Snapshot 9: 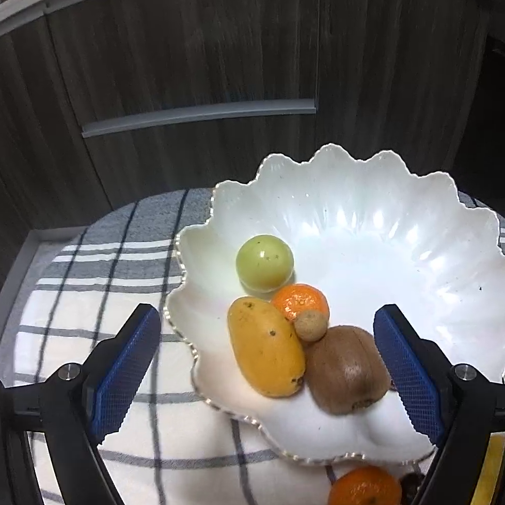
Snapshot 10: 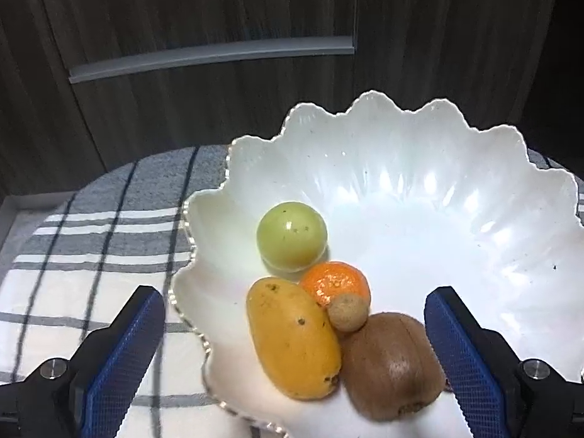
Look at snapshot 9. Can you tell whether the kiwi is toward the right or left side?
right
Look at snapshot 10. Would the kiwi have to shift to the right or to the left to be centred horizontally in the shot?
left
